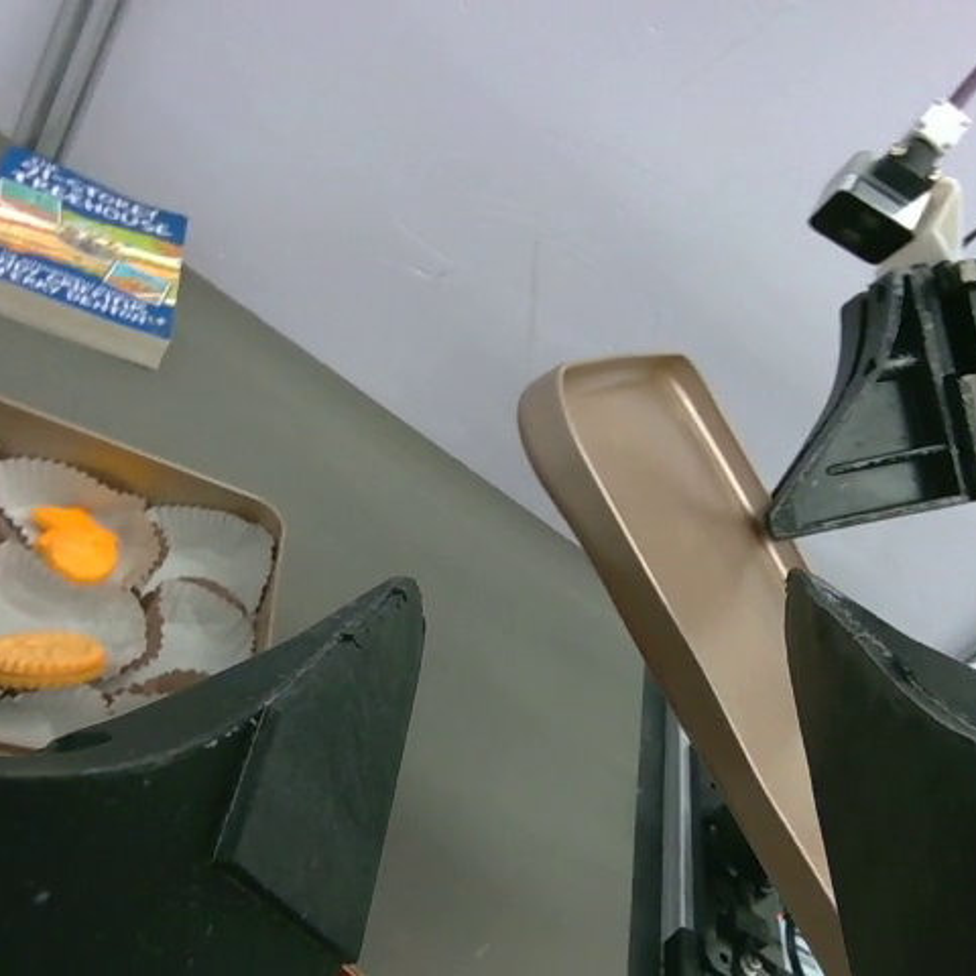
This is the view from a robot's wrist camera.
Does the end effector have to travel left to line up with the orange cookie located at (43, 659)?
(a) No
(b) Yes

(b)

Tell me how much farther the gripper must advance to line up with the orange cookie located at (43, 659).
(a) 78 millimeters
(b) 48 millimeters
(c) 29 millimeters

(a)

